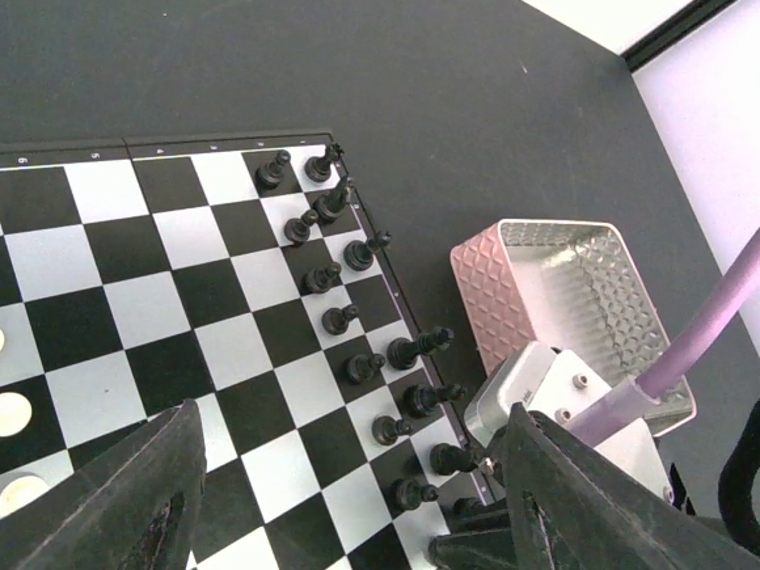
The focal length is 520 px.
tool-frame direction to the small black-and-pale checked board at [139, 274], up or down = down
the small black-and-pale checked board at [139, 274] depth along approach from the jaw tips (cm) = 14
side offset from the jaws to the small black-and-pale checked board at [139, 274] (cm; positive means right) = -10
